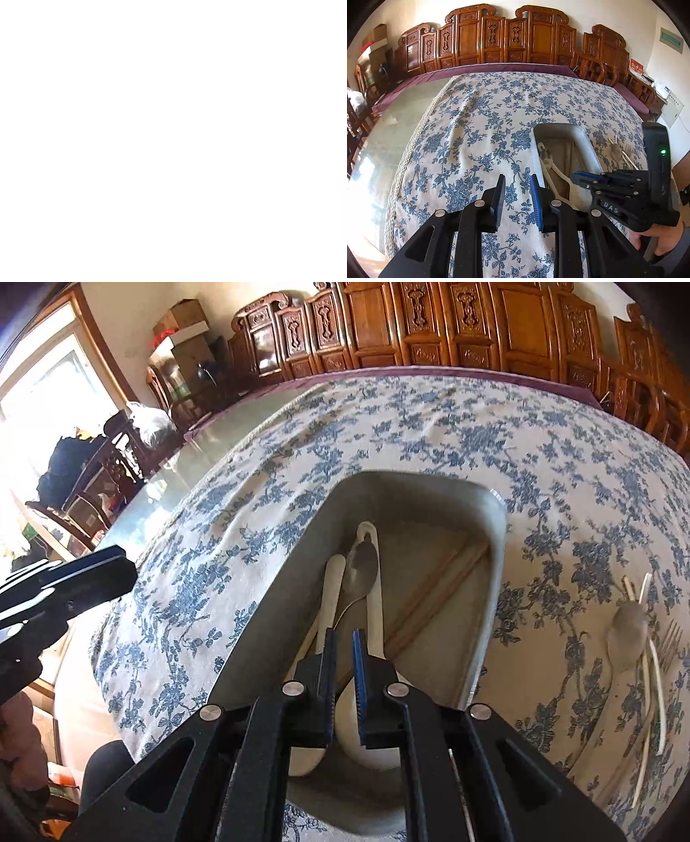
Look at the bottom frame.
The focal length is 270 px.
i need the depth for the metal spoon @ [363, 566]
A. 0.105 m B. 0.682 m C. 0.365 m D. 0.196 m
D

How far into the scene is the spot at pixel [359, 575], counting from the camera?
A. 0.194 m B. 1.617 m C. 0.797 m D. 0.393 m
A

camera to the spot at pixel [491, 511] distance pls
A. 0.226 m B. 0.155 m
B

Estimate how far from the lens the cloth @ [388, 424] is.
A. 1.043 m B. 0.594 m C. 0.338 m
C

